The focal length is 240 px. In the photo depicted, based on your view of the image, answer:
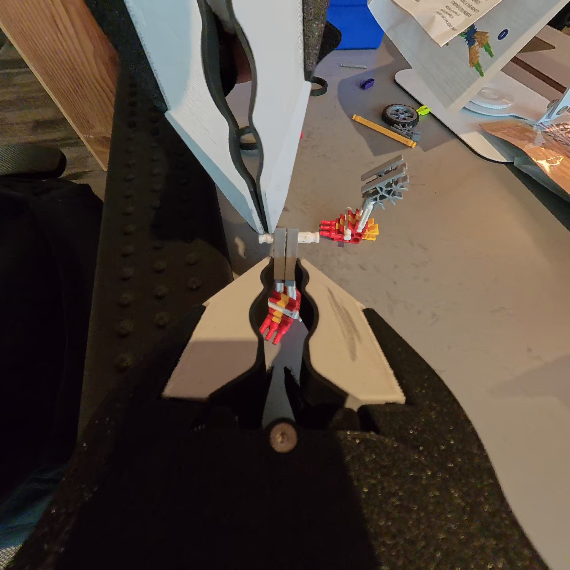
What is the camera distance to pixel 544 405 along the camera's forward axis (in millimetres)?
155

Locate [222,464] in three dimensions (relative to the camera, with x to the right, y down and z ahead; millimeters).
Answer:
(-12, 35, 47)

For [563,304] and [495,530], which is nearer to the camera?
[495,530]

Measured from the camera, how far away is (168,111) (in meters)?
0.10

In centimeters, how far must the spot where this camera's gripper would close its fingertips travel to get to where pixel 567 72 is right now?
58.5

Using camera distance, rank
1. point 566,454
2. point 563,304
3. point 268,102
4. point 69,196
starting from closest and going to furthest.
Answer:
point 268,102
point 566,454
point 563,304
point 69,196

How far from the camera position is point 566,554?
0.12 metres

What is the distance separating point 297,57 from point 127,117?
0.27 m

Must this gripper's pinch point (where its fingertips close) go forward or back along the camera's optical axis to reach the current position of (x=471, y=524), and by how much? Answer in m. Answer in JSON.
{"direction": "back", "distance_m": 0.112}

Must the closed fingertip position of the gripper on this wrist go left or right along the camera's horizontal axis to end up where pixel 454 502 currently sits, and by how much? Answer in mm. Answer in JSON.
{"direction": "right", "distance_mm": 30}

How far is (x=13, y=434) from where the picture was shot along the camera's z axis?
0.17 metres

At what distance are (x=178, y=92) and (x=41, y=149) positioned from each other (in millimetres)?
514

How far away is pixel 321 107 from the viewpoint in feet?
1.05

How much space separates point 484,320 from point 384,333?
0.15 meters

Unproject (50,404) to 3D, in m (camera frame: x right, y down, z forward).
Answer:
(-0.185, 0.094, 0.188)

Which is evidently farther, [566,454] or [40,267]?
[40,267]

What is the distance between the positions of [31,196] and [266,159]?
274mm

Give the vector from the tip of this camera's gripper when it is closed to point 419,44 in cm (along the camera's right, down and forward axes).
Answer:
(14.6, -24.8, 10.9)

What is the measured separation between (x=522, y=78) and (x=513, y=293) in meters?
0.40

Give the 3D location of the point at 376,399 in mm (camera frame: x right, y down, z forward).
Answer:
(24, 30, 63)

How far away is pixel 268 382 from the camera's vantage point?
0.16 metres

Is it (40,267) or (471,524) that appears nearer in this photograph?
(471,524)

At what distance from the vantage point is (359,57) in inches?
15.47

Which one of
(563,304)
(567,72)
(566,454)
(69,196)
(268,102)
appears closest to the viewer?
(268,102)

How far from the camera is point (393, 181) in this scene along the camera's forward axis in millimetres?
158

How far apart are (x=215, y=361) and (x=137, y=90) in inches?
14.74

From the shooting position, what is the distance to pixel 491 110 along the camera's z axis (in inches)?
12.02
